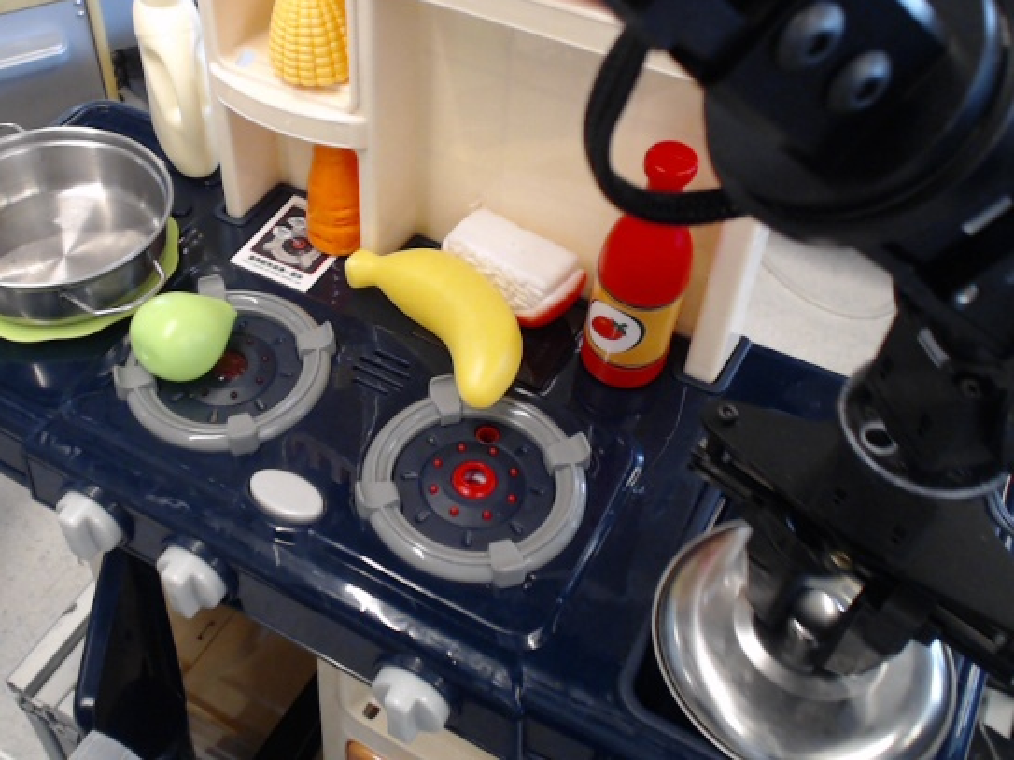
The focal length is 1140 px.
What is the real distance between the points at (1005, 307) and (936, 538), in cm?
12.3
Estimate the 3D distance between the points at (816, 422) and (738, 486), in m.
0.030
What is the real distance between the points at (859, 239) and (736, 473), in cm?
18.5
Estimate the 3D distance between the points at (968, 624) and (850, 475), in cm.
6.0
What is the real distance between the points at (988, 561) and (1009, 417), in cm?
8.5
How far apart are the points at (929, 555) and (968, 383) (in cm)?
8.1
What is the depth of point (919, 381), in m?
0.252
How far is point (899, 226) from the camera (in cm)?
15.8
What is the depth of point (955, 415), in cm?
24.3
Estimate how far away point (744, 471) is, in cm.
33.6
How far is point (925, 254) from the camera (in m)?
0.190
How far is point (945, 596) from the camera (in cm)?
29.3
